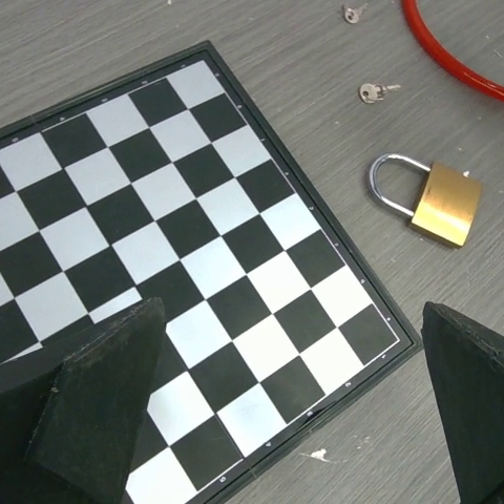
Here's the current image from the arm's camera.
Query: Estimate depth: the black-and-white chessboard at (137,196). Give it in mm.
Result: Approximately 344 mm.
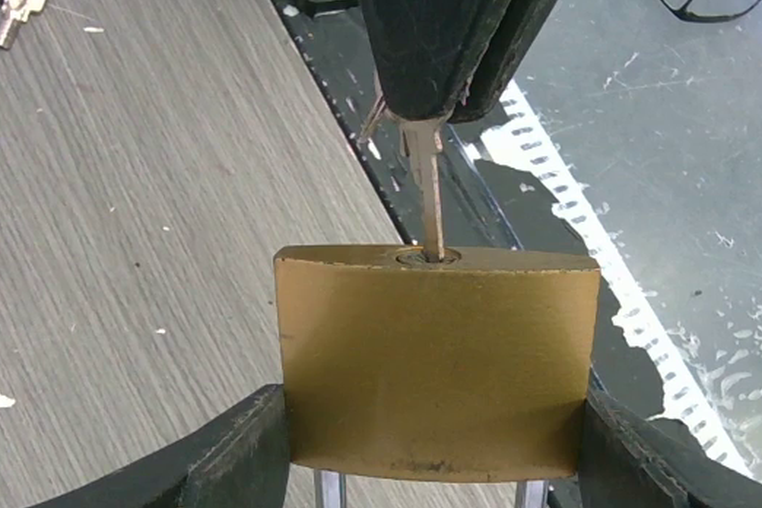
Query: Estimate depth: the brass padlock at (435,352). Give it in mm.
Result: Approximately 128 mm.
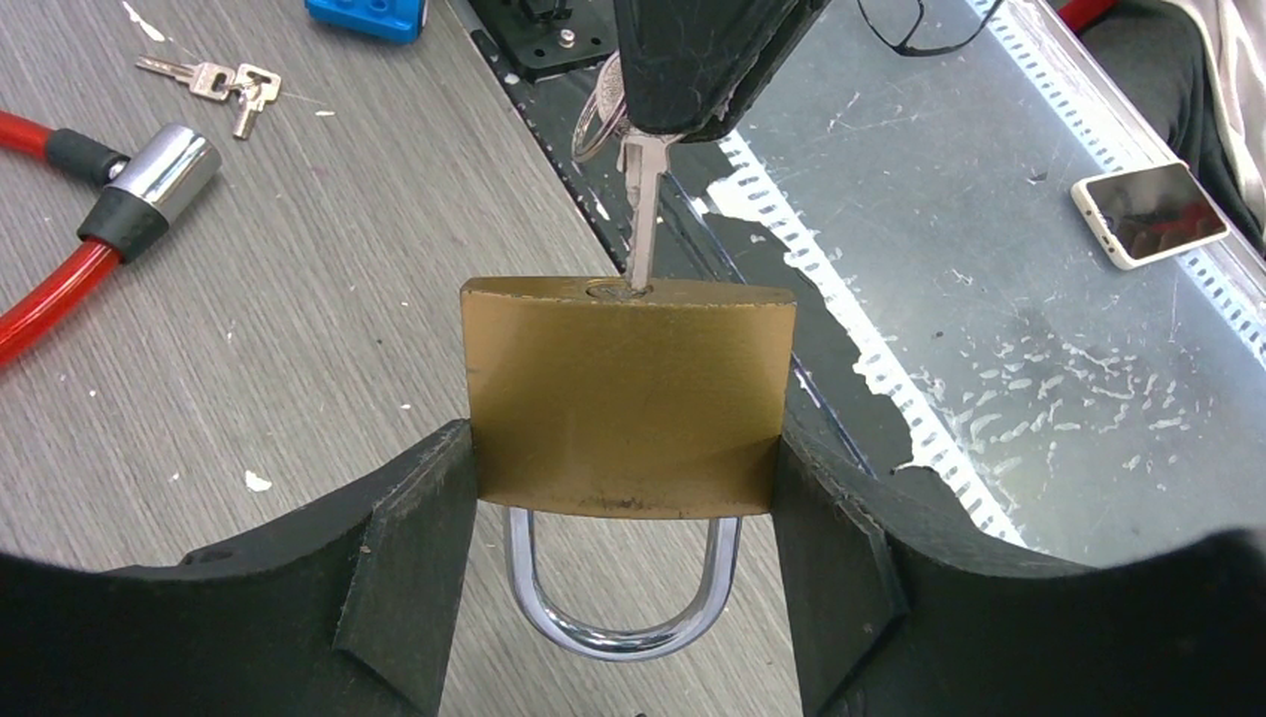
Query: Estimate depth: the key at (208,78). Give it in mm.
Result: Approximately 302 mm.
